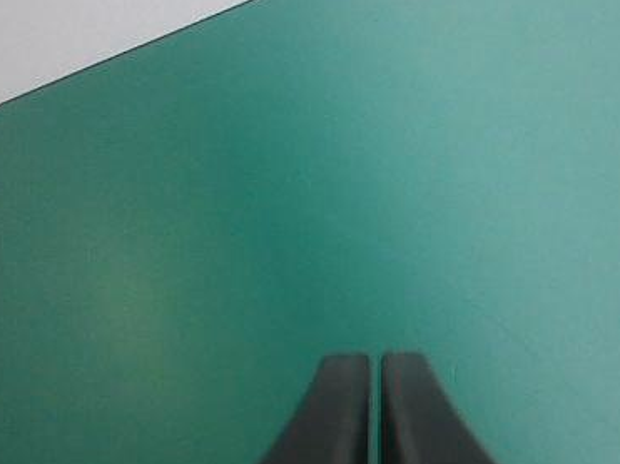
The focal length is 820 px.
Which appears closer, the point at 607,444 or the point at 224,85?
the point at 607,444

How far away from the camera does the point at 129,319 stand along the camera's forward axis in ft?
1.71

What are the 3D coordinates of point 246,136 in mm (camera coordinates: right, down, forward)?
(-42, -64, 547)

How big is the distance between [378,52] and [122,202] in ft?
0.64

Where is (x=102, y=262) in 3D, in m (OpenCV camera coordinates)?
(-0.131, 0.019, 0.542)

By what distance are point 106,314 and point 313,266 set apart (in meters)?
0.13

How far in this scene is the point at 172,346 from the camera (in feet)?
1.65

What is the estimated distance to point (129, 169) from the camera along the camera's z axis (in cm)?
56.5

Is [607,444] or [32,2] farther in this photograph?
[32,2]

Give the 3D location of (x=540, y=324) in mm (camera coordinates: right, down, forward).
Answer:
(124, 50, 441)

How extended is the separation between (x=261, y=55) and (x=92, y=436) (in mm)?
266

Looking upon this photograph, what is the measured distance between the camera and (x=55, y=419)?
0.51m

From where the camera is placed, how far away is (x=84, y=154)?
0.58 m

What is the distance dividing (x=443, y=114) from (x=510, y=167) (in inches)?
2.26

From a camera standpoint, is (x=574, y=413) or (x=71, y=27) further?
(x=71, y=27)

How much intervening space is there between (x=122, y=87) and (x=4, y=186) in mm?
105

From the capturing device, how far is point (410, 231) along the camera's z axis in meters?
0.48

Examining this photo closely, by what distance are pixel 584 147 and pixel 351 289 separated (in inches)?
6.27

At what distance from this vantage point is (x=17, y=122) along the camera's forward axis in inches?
24.03

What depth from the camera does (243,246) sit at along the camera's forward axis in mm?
516

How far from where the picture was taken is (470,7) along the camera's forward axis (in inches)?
21.00
